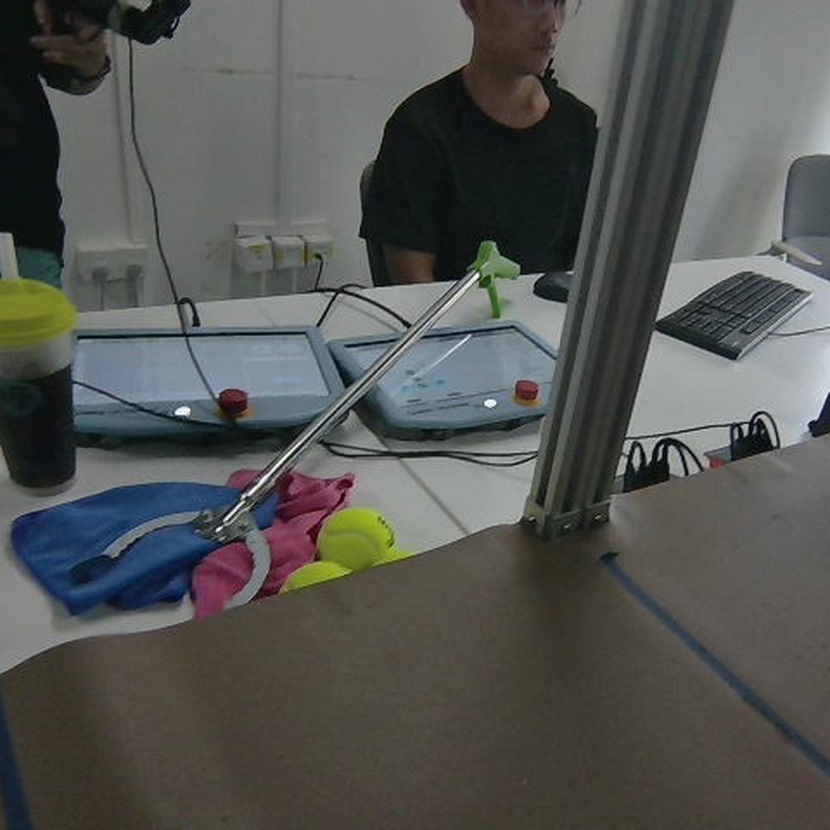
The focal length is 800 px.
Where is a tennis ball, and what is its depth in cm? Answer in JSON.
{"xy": [355, 536], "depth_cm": 70.3}
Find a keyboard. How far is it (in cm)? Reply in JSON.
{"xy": [744, 306], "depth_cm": 151.1}
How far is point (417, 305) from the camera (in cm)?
129.3
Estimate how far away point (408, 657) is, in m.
0.501
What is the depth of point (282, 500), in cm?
78.8
